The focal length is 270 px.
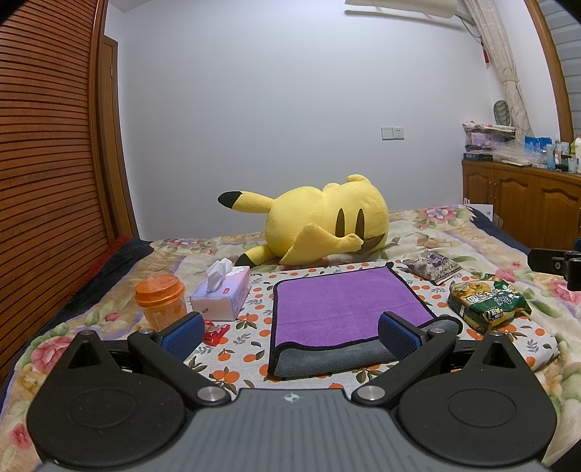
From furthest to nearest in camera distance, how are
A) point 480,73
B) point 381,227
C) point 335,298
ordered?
point 480,73
point 381,227
point 335,298

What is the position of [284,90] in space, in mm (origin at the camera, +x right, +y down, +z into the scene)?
(-56, -1086, 1601)

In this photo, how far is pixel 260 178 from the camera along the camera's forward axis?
1.797 meters

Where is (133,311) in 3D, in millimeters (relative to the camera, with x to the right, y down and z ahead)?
(-389, 146, 567)

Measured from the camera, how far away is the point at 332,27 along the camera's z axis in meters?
1.432

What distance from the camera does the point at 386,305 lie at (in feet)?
1.633

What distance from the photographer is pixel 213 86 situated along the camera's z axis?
1.567m

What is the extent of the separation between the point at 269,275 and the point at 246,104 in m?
1.419

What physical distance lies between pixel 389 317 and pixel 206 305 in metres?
0.441

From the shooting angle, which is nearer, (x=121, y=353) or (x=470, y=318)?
(x=121, y=353)

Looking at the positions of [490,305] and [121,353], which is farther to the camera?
[490,305]

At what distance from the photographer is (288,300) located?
0.567 meters

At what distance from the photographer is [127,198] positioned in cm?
172.3

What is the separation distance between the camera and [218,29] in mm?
1410

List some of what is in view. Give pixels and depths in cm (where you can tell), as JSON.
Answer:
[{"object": "tissue box", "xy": [223, 296], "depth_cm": 50.0}, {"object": "orange-print cloth", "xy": [251, 319], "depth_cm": 51.3}, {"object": "green snack bag", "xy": [487, 301], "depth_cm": 38.0}, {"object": "purple packet", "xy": [432, 267], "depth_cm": 57.6}, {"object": "yellow plush toy", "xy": [320, 225]}, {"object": "red wrapper", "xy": [214, 332], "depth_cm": 45.7}]

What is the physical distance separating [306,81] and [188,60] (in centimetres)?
88.1

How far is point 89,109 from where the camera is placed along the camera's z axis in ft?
2.230

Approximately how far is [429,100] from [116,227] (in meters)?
2.112
